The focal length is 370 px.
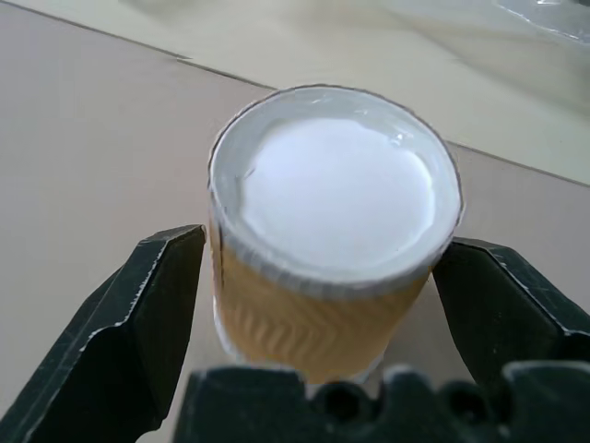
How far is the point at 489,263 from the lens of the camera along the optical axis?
75mm

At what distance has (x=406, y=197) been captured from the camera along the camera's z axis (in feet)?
0.279

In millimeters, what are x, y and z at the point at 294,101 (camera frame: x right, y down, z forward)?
(1, -32, 96)

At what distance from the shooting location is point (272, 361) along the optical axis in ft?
0.296

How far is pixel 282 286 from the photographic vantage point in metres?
0.073

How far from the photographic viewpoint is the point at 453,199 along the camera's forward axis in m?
0.086

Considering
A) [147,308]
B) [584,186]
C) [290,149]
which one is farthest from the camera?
[584,186]

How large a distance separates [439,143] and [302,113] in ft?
0.118

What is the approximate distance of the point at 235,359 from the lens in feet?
0.387

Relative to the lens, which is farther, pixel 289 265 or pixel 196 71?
pixel 196 71

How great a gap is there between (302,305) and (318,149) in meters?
0.038

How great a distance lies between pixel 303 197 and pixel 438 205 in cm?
3.2

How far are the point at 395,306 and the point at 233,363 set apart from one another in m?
0.062

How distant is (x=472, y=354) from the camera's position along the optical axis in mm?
78

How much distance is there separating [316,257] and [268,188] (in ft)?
0.066

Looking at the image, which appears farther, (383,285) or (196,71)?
(196,71)

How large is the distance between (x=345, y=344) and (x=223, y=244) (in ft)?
0.123

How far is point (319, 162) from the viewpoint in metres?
0.088

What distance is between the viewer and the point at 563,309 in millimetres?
61

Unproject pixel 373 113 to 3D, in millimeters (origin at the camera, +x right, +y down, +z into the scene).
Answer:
(22, -28, 97)

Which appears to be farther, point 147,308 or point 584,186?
point 584,186

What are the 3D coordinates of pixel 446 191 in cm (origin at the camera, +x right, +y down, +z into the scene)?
(3.8, -0.7, 8.8)

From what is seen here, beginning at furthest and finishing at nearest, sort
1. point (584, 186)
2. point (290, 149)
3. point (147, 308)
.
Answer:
point (584, 186) > point (290, 149) > point (147, 308)
